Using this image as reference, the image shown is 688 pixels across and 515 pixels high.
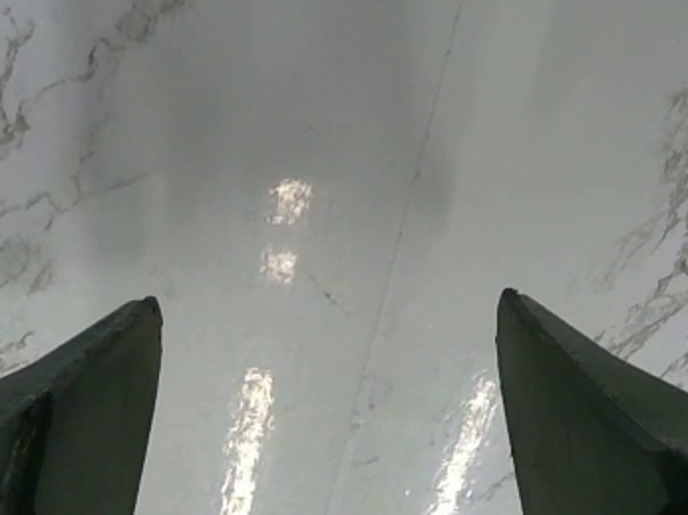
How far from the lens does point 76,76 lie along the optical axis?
0.140 m

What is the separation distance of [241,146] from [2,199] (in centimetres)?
4.8

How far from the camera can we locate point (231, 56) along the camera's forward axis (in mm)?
145

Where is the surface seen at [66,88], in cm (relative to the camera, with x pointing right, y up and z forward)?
(-5.1, 3.1, 14.1)

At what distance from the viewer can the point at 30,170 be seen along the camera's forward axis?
0.148 m

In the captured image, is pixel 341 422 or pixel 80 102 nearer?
pixel 80 102

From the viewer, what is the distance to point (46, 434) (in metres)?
0.092

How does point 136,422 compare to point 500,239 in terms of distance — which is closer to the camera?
point 136,422

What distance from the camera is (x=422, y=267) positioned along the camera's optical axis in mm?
179

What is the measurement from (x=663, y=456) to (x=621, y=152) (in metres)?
0.107

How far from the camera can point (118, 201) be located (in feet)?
0.509

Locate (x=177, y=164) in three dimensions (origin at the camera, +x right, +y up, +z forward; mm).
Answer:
(-33, 19, 154)

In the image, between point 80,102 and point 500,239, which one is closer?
point 80,102

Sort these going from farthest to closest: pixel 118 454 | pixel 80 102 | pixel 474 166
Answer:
1. pixel 474 166
2. pixel 80 102
3. pixel 118 454

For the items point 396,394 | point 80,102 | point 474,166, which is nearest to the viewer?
point 80,102

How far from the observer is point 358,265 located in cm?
17.5

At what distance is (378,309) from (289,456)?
0.048 metres

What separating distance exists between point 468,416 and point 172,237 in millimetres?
94

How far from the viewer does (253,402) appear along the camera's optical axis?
19.0 cm

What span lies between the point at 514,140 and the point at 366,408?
0.077 m

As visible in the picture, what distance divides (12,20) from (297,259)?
7.4 cm

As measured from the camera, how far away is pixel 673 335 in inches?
8.14

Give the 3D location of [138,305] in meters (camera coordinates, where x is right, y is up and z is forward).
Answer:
(-0.038, -0.009, 0.143)
